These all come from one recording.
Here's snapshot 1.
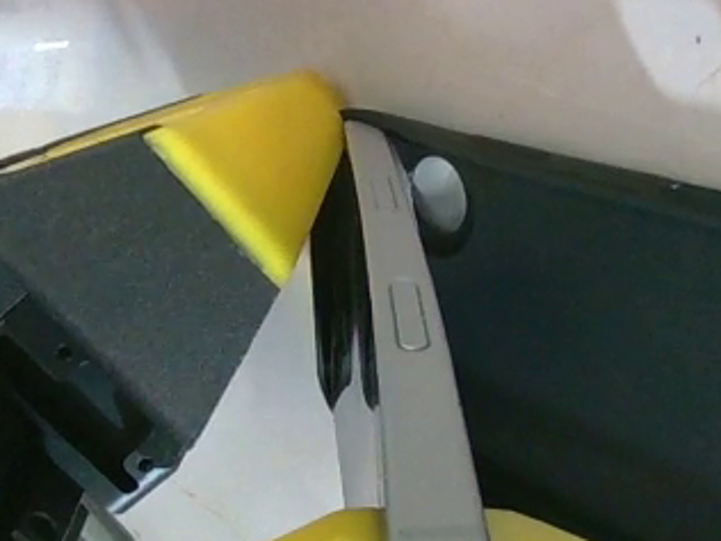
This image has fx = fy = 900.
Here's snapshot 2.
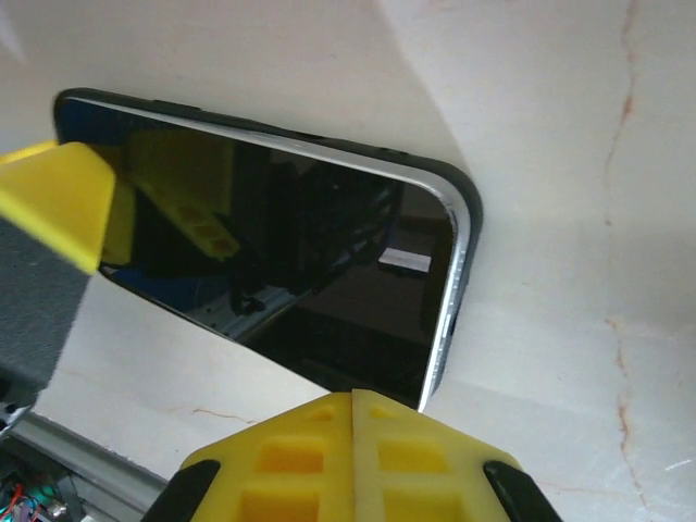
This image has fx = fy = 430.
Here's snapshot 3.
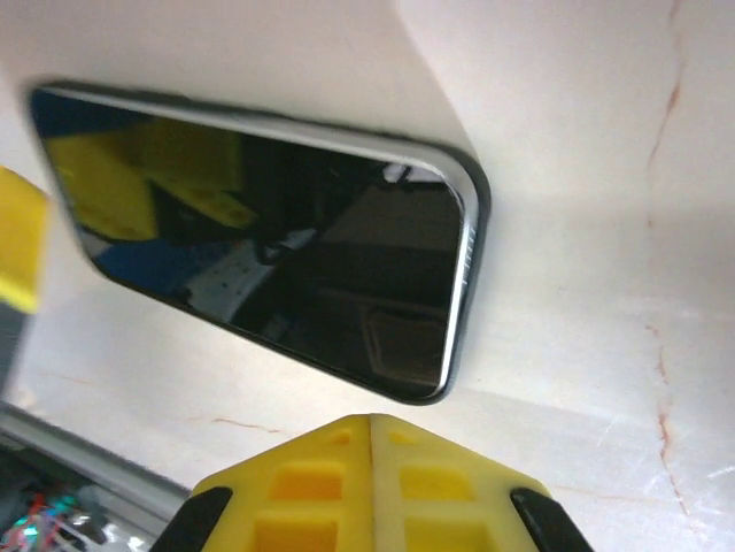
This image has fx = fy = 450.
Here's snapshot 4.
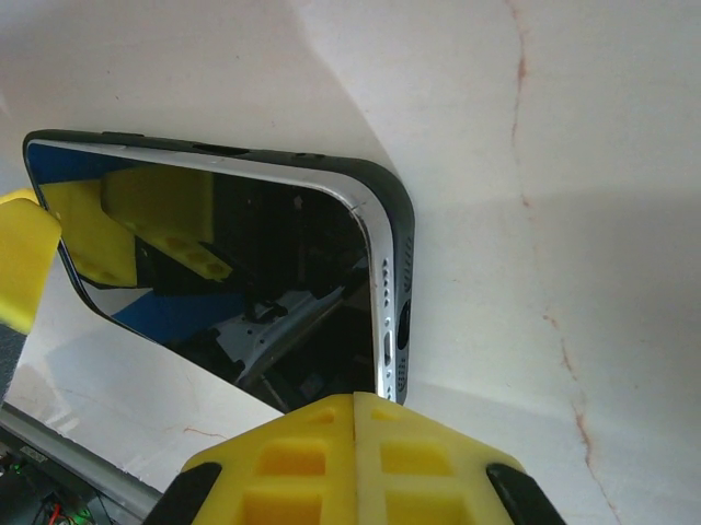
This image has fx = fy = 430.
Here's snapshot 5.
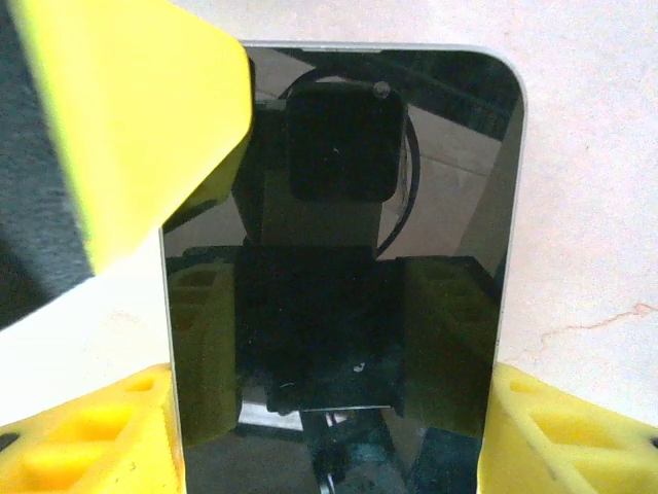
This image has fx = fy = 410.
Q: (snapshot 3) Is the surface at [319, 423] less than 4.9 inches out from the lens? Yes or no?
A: No.
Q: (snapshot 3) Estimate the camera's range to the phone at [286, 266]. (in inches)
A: I'd say 5.2 inches.
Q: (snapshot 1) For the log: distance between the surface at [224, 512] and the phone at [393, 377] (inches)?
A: Close to 9.3 inches.
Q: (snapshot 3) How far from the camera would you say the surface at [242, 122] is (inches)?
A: Depth: 4.6 inches.
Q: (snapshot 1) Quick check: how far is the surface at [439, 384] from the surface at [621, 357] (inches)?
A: Around 2.4 inches.
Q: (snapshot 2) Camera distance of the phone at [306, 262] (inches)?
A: Roughly 4.9 inches from the viewpoint.
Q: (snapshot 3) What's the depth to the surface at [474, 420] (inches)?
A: That's 5.2 inches.
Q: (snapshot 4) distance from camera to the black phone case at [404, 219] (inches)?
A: The black phone case at [404, 219] sits about 3.5 inches away.
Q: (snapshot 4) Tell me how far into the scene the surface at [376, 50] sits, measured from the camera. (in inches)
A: About 3.3 inches.
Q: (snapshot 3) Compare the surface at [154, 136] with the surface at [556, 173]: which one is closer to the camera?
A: The surface at [556, 173], by the look of it.
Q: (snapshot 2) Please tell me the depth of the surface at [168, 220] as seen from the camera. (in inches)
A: That's 5.7 inches.
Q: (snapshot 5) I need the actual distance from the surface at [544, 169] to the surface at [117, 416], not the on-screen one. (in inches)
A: Estimated: 4.9 inches.
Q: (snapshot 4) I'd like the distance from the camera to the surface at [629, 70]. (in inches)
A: It's roughly 2.5 inches from the lens.
